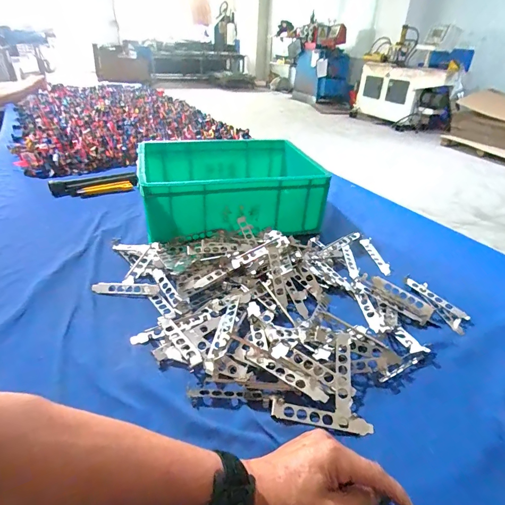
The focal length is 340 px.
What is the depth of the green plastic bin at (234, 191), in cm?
84.2
